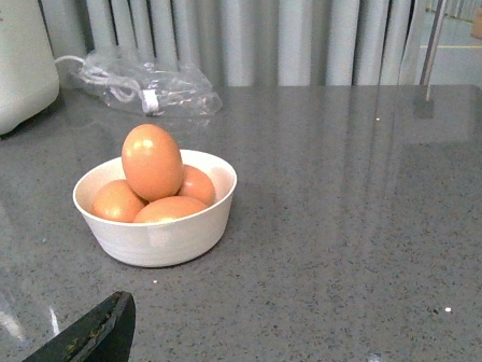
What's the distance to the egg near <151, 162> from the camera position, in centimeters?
30.1 centimeters, roughly.
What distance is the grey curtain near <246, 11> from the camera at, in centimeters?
Looks like 69.3 centimeters.
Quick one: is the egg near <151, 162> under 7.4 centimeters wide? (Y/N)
Y
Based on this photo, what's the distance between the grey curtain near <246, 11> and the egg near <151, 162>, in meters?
It comes to 0.489 meters.
